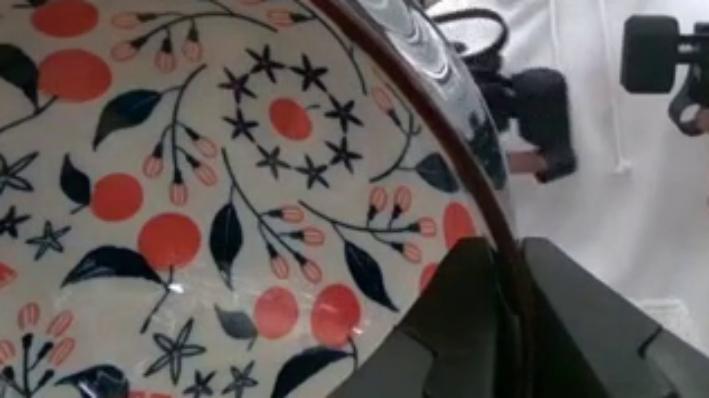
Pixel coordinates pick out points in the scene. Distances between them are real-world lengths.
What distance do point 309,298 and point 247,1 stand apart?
0.065 meters

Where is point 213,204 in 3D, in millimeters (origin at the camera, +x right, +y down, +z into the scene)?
(-30, 1, 164)

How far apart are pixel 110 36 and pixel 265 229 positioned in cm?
5.0

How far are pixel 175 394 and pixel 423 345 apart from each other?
0.109m

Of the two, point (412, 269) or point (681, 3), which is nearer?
point (412, 269)

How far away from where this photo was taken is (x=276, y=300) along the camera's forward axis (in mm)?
166

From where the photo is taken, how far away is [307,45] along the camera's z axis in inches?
5.42

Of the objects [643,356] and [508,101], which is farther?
[508,101]

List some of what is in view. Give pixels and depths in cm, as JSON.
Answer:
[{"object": "person", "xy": [584, 235], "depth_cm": 72.7}]

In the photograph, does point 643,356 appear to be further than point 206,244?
No

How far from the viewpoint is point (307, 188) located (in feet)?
0.507

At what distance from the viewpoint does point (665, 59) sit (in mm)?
535

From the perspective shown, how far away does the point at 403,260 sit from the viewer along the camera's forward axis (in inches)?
5.78

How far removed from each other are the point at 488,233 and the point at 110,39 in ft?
0.307

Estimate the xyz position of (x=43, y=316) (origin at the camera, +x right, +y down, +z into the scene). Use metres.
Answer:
(-0.067, 0.025, 0.169)

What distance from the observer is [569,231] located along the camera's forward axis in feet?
2.407

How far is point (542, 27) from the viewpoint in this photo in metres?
0.731

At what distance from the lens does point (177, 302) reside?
0.561 feet
